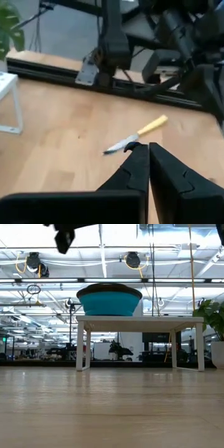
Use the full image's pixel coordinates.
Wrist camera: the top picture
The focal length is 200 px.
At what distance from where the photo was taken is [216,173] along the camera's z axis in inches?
17.08

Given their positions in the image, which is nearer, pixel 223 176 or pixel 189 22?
pixel 189 22

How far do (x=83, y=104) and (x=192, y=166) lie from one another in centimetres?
32.0

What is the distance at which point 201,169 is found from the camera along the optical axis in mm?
436

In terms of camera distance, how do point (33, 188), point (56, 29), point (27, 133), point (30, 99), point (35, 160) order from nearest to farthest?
point (33, 188) → point (35, 160) → point (27, 133) → point (30, 99) → point (56, 29)

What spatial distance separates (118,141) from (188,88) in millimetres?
228

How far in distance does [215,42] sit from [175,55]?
0.070 meters

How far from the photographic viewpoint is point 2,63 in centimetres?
52.5

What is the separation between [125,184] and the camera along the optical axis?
0.204 feet

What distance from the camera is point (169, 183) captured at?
0.065 metres

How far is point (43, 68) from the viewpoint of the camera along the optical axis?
0.633 meters

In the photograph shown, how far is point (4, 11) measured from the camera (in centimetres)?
43.3

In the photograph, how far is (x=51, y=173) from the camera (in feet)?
1.248

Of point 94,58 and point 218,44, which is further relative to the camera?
point 94,58

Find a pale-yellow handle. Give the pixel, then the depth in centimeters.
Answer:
(154, 124), 52.5 centimeters

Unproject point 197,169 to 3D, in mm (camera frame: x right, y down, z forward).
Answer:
(192, 131, 435)

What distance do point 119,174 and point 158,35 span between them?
13.43 inches

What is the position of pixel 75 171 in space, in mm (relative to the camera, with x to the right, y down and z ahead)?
(-69, 114, 392)
